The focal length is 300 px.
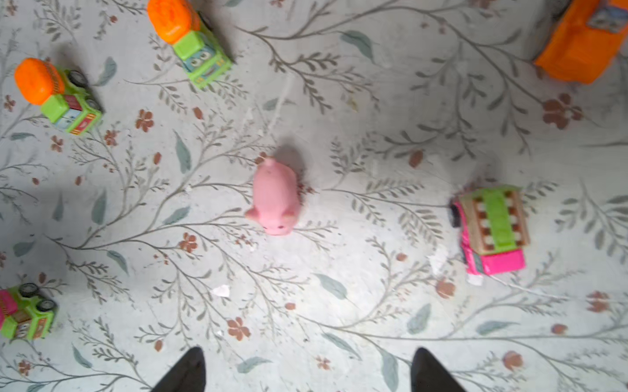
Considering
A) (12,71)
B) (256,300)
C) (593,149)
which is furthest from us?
(12,71)

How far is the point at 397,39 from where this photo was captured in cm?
18.4

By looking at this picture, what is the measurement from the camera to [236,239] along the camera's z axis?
223 mm

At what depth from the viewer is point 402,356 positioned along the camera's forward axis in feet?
0.668

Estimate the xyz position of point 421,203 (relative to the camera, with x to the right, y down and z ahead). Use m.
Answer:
(0.068, 0.005, 0.191)

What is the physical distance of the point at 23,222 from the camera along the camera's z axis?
0.888 ft

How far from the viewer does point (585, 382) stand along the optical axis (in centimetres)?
18.0

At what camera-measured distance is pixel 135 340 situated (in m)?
0.255

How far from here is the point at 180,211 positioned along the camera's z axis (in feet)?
0.759

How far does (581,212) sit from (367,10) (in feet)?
0.549

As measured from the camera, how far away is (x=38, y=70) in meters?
0.207

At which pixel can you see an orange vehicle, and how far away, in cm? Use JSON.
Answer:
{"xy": [592, 24], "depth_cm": 14.0}

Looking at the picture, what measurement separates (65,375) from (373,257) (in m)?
0.313

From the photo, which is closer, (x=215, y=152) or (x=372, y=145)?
(x=372, y=145)

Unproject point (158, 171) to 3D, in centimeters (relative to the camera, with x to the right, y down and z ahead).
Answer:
(-12.3, -1.8, 23.2)

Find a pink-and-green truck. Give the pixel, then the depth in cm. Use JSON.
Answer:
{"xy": [494, 230], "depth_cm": 15.2}

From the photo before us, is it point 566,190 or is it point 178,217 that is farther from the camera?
point 178,217

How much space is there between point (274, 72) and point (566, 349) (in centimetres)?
24.4
